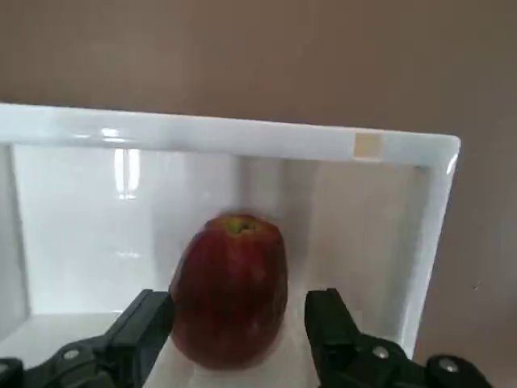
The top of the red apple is 2.6 in above the work surface.
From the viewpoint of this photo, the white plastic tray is 8.0 in away.
